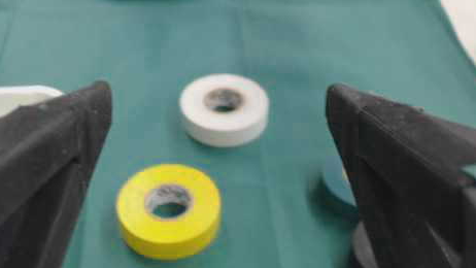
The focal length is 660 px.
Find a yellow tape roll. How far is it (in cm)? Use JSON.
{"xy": [179, 191], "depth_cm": 49.1}
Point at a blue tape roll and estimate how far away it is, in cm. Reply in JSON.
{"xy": [335, 180], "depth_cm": 50.0}
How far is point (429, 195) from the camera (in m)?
0.101
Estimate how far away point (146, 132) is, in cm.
56.6
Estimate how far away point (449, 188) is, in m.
0.093
